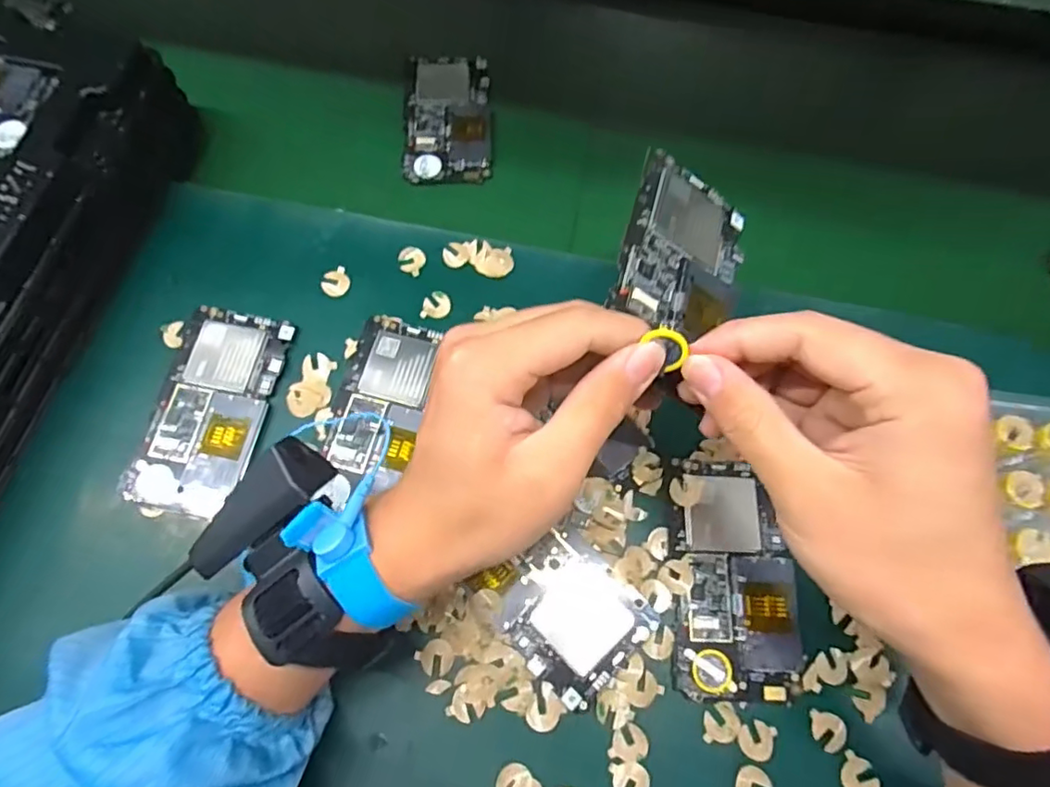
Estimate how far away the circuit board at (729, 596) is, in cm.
31.7
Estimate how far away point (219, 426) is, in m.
0.345
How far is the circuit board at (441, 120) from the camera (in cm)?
44.8
